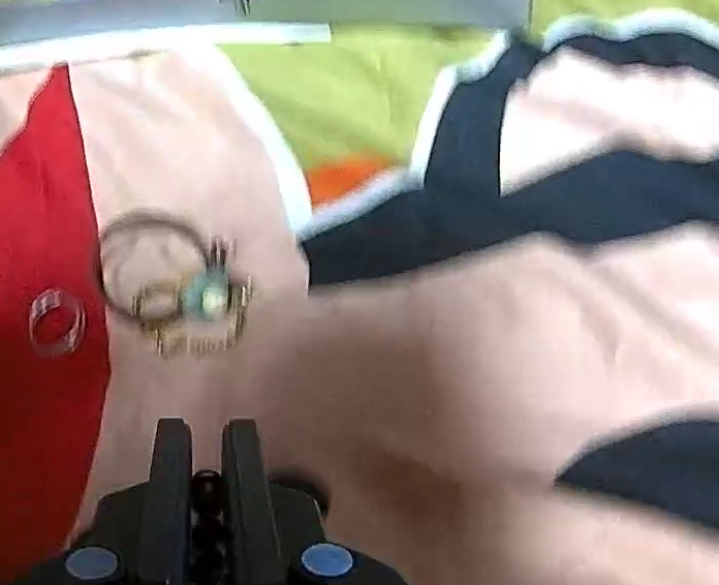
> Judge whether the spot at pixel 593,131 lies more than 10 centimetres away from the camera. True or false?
true
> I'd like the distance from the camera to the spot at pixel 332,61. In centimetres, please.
Approximately 33.3 centimetres.
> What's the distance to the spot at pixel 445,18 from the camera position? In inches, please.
Maybe 12.9 inches.
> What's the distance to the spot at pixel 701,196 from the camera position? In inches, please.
Roughly 10.8 inches.
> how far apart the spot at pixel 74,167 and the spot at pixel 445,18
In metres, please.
That's roughly 0.222 metres.
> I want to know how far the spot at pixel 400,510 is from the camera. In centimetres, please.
It's roughly 19.7 centimetres from the lens.
